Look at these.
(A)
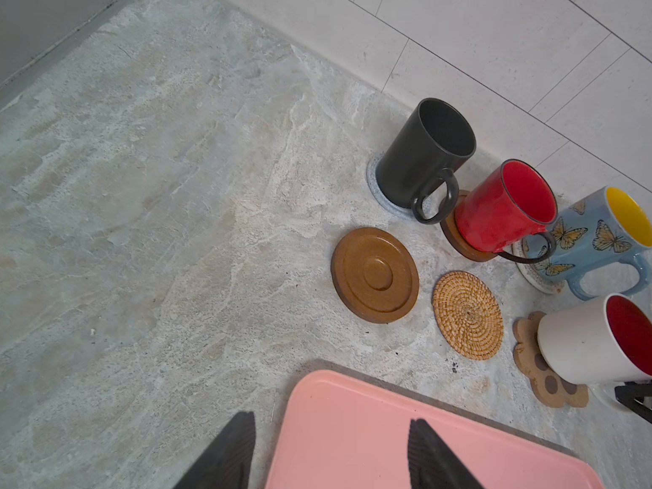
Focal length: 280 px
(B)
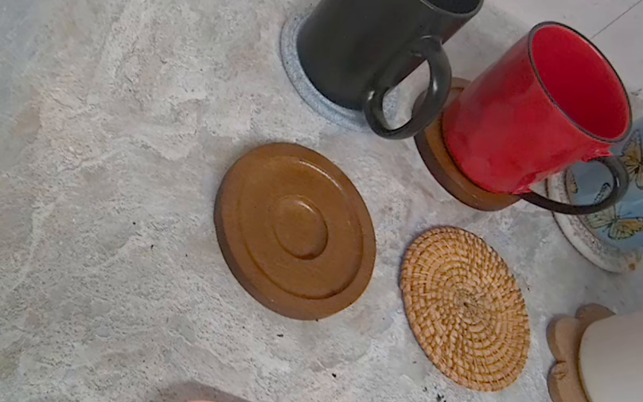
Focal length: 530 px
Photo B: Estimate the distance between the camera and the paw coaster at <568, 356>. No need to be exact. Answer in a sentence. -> Its depth is about 433mm.
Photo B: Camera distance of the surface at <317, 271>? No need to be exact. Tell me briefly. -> 340mm or so.
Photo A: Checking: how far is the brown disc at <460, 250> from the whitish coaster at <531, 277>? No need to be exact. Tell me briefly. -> Estimated: 127mm.
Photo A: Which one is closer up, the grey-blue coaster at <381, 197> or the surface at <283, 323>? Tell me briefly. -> Closer: the surface at <283, 323>
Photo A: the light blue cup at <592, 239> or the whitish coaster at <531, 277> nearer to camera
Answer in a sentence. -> It's the light blue cup.
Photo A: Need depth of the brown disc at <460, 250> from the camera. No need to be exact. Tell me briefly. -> Roughly 400mm from the viewpoint.
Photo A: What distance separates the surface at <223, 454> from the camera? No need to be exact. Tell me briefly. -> Roughly 70mm.
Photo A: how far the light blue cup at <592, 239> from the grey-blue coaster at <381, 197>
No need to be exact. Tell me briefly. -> ~270mm
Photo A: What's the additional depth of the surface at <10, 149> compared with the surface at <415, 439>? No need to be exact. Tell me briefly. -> Looks like 188mm.
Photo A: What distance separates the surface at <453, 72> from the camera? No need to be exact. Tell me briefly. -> Somewhere near 483mm.
